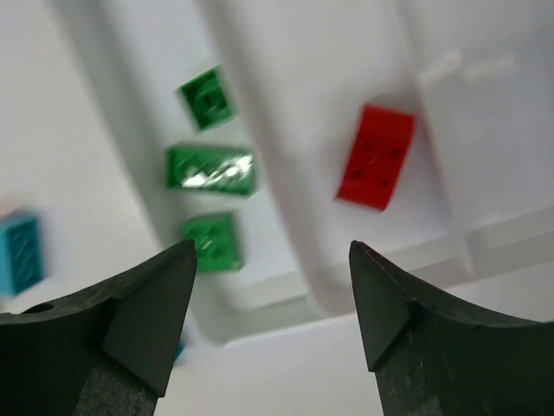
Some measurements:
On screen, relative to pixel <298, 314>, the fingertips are higher.
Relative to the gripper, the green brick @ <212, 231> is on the left.
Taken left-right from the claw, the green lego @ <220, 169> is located 4 centimetres left.
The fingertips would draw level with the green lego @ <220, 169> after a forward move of 10 centimetres.
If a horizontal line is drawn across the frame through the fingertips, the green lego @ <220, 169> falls above it.
